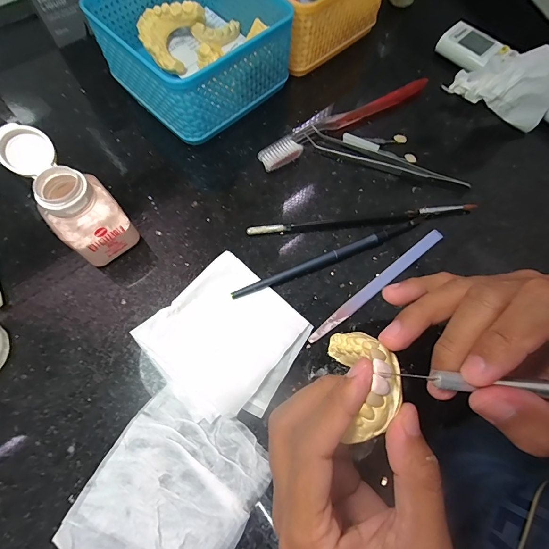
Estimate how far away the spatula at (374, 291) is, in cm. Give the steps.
Opposite edges: (309, 342), (438, 232)
Real size across the view: about 12.9 cm
Apparent size = sqrt((438 - 309)^2 + (342 - 232)^2) = 170 px
Focal length: about 320 px
Distance = focal length * real size / apparent size = 320 * 12.9 / 170 = 24.3 cm
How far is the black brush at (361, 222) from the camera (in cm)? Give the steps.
Opposite edges: (246, 234), (474, 209)
Real size across the view: about 18.7 cm
Apparent size = sqrt((474 - 246)^2 + (234 - 209)^2) = 229 px
Distance = focal length * real size / apparent size = 320 * 18.7 / 229 = 26.1 cm
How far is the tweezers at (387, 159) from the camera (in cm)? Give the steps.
Opposite edges: (307, 134), (470, 187)
Real size across the view: about 15.0 cm
Apparent size = sqrt((470 - 307)^2 + (187 - 134)^2) = 171 px
Distance = focal length * real size / apparent size = 320 * 15.0 / 171 = 28.1 cm
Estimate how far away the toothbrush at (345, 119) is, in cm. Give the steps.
Opposite edges: (262, 164), (423, 78)
Real size across the view: about 16.7 cm
Apparent size = sqrt((423 - 262)^2 + (164 - 78)^2) = 183 px
Distance = focal length * real size / apparent size = 320 * 16.7 / 183 = 29.2 cm
